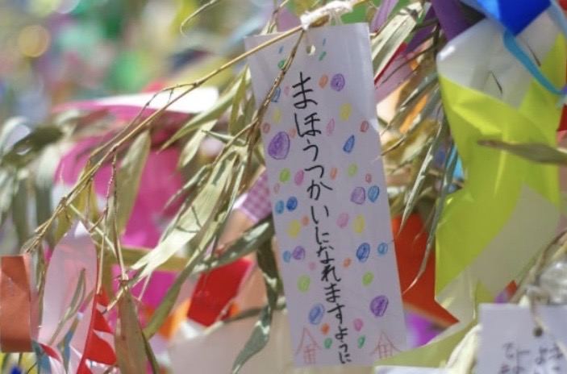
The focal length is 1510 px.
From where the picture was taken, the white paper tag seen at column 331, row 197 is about 774 mm away.
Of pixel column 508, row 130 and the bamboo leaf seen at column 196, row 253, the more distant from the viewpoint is the bamboo leaf seen at column 196, row 253.
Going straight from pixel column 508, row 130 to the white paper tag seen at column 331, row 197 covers 107 mm.
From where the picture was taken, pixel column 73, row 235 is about 769 mm away.
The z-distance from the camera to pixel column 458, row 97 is 711 mm.
